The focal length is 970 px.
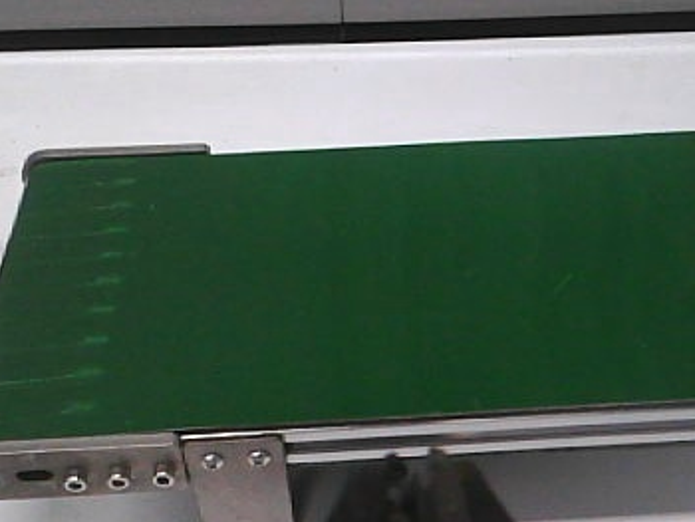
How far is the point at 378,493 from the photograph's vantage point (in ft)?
0.34

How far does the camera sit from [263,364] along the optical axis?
343 millimetres

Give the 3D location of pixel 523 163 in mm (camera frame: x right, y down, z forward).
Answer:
(76, -42, 419)

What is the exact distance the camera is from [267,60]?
0.60 metres

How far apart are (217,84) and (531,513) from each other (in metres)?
0.33

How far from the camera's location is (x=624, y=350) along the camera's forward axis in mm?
341

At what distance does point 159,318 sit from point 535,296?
5.48 inches

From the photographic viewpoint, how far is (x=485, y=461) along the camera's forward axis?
0.39m

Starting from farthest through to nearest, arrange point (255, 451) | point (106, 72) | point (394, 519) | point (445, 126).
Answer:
point (106, 72), point (445, 126), point (255, 451), point (394, 519)

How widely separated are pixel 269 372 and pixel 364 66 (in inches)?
11.88

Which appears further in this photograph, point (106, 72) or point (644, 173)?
point (106, 72)

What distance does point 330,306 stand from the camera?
36.2 cm

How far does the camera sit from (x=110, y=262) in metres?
0.38

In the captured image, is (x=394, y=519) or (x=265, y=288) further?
(x=265, y=288)

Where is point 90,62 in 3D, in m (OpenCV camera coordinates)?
(-0.153, -0.118, 0.604)

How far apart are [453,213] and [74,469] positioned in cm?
17.5

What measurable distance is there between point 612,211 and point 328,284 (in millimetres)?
121

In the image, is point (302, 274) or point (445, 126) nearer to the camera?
point (302, 274)

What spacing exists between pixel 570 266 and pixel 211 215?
14.6 cm

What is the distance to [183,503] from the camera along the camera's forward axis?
385 mm

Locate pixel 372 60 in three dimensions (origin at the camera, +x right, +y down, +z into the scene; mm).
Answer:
(15, -122, 600)

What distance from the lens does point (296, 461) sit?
33.3 centimetres

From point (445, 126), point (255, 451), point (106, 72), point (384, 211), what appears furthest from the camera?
point (106, 72)
